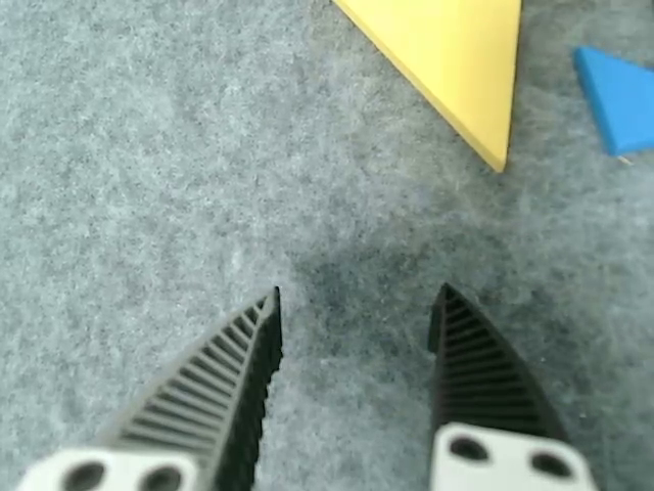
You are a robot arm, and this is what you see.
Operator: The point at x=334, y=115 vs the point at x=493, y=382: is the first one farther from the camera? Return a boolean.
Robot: true
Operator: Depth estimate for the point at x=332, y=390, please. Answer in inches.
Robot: around 5.2 inches
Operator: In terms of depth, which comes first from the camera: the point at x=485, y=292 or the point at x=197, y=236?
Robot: the point at x=485, y=292
